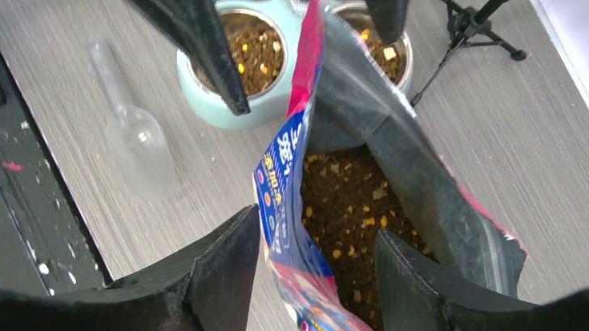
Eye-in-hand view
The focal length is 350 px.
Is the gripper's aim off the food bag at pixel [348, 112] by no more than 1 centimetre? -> No.
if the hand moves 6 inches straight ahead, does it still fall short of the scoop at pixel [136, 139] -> Yes.
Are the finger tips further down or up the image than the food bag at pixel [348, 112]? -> Down.
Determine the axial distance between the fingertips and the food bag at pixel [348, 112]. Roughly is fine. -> About 8 centimetres.
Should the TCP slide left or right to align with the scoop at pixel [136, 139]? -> Left.
